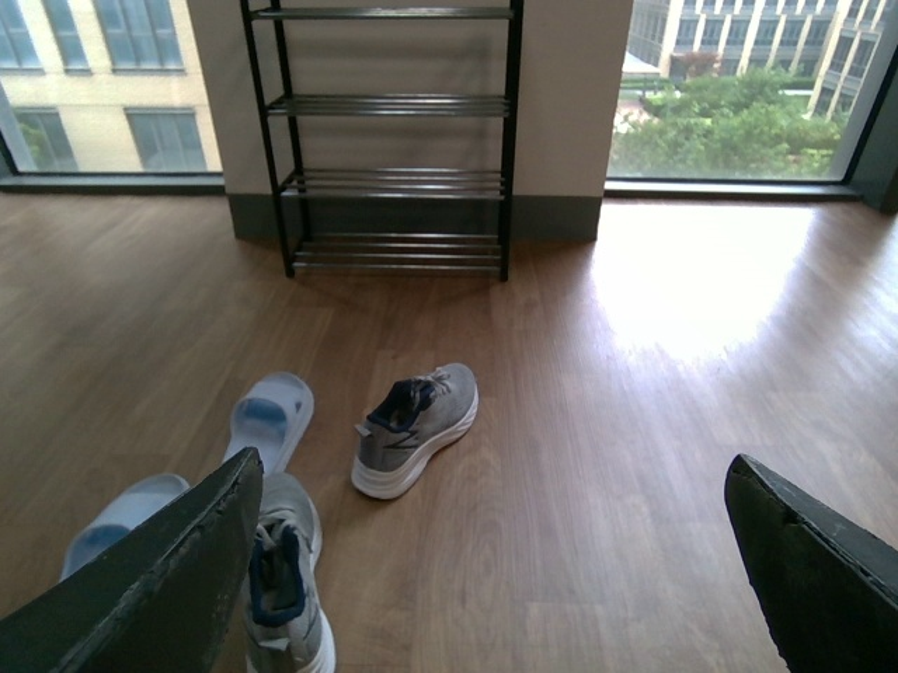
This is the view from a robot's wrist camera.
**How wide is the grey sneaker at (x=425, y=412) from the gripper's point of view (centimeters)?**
9.6

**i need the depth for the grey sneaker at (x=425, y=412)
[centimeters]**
73.5

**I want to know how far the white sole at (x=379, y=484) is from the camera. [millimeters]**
701

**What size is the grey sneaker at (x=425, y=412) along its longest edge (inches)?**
9.2

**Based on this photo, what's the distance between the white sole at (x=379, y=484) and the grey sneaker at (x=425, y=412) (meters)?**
0.108

